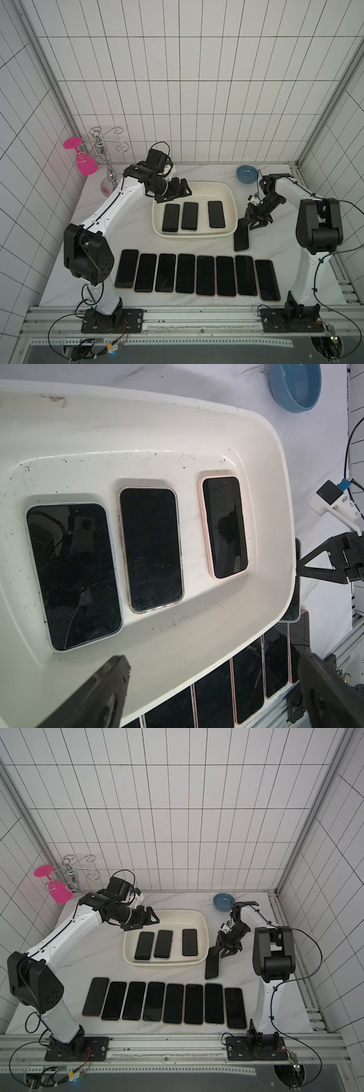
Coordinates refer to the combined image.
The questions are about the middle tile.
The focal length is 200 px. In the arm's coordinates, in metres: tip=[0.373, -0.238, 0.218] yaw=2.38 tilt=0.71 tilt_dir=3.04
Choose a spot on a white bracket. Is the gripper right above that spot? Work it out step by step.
White bracket: at (348, 508)
Going straight down, the gripper lands at: (119, 581)
Gap right in the image ≈ 0.284 m
Gap up in the image ≈ 0.087 m
Image right, in the arm's axes = (cos(yaw), sin(yaw)) = (cos(2.38), sin(2.38)) = (-0.724, 0.690)
Image up, in the arm's axes = (-sin(yaw), cos(yaw)) = (-0.690, -0.724)
Move = gap right * image right + gap up * image up = 0.284 * (-0.724, 0.690) + 0.087 * (-0.690, -0.724) = (-0.266, 0.133) m
Goal = tip + move = (0.373, -0.238) + (-0.266, 0.133) = (0.107, -0.105) m
Distance to move = sqrt((-0.266)^2 + 0.133^2) = 0.297 m
Lined up (within 0.02 m)? 0.297 >= 0.02, so no
